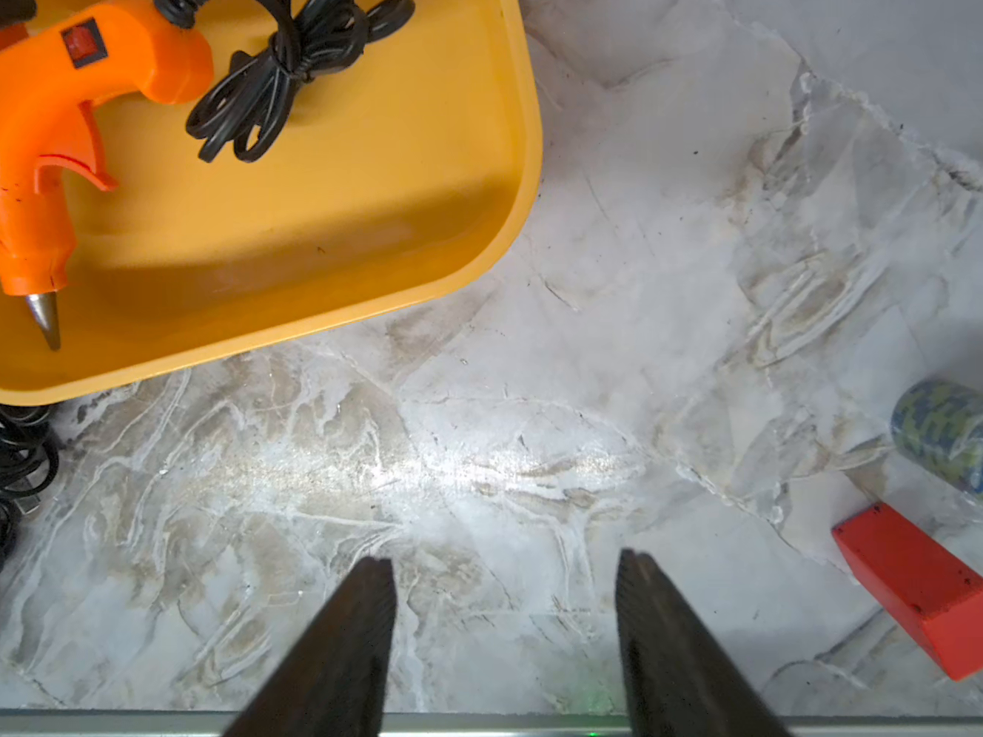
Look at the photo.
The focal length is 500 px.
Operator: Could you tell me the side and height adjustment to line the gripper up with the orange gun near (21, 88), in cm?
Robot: Left 17.2 cm; up 7.1 cm.
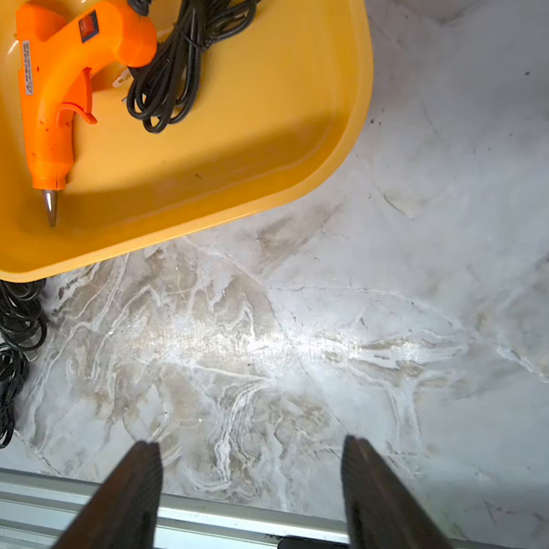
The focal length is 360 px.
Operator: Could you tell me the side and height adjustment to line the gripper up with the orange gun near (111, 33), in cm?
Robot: Left 7.2 cm; up 9.8 cm.
